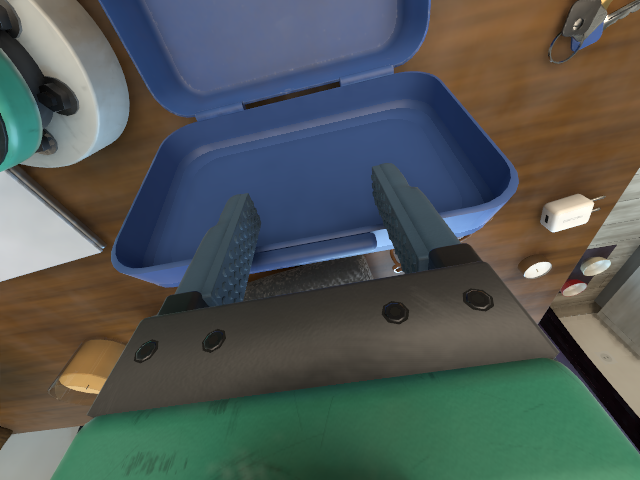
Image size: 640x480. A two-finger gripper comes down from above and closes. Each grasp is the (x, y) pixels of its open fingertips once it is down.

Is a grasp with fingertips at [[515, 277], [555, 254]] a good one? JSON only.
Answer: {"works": true}

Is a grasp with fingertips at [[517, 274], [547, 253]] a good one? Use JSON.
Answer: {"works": true}

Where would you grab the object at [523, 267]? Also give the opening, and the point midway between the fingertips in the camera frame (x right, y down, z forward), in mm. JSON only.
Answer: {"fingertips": [[513, 274], [552, 253]], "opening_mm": 59, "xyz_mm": [333, 38, 391]}

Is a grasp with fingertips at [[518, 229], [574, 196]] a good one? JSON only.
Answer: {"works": false, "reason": "finger_hits_object"}

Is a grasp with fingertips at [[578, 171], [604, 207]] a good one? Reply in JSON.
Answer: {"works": false, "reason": "slips"}

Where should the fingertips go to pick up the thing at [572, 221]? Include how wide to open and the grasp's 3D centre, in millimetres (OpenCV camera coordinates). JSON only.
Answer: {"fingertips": [[534, 227], [591, 191]], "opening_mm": 68, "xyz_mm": [312, -39, 323]}

